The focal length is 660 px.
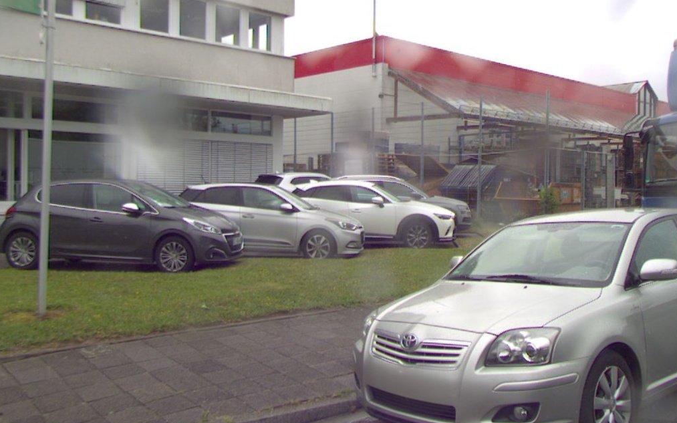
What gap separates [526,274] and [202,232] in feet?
21.6

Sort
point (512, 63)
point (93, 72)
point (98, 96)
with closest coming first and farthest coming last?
point (93, 72) < point (98, 96) < point (512, 63)

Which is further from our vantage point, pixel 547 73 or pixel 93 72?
pixel 547 73

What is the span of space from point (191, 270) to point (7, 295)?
8.91 feet

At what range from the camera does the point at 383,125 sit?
34993 millimetres

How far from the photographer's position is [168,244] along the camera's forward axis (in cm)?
1041

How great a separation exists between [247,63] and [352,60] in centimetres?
1446

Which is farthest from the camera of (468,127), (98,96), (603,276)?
(468,127)

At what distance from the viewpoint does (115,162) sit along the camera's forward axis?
67.5 feet

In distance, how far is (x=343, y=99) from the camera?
122ft

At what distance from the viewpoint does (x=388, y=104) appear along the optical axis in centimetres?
3513

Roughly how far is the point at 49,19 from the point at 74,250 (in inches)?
186

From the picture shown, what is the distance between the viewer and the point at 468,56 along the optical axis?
39517 millimetres

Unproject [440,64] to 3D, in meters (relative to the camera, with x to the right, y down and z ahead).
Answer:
(5.84, -8.13, 37.85)

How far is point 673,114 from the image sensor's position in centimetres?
783

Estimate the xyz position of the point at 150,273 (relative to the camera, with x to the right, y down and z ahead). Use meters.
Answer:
(-2.75, 0.87, 9.77)

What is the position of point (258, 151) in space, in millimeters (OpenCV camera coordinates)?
(-2856, -2055, 23567)

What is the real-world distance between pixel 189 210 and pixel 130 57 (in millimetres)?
11345

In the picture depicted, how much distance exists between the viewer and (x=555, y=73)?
4599cm

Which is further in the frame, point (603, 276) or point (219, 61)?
point (219, 61)

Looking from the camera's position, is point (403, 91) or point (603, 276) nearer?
point (603, 276)

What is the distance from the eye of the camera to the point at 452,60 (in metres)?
38.5

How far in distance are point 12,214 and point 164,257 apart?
2624 millimetres
